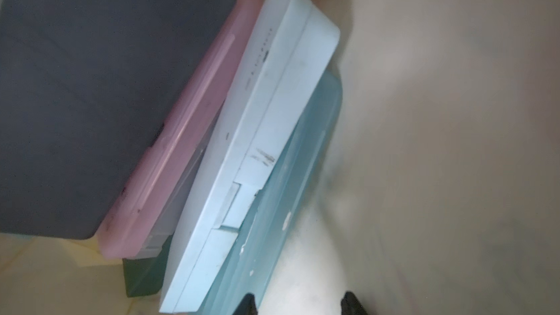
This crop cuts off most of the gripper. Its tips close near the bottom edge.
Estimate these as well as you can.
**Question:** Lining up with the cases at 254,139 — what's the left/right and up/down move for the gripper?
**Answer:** Left 3 centimeters, up 5 centimeters.

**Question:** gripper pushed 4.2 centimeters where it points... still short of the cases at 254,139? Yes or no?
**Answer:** Yes.

